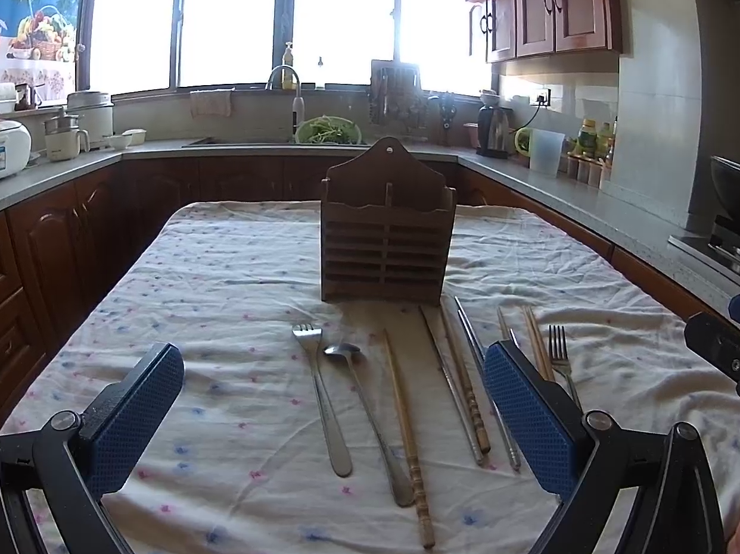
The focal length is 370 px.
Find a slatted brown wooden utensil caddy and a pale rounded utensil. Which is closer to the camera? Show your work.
Slatted brown wooden utensil caddy: at (392, 252), depth ≈ 39.8 cm
Pale rounded utensil: at (402, 491), depth ≈ 19.0 cm
Compare the depths: 19.0 < 39.8
Closer: pale rounded utensil
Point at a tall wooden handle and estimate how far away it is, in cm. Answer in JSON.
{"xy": [425, 528], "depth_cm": 16.1}
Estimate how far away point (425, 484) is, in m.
0.194
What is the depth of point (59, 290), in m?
0.960
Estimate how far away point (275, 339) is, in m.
0.346
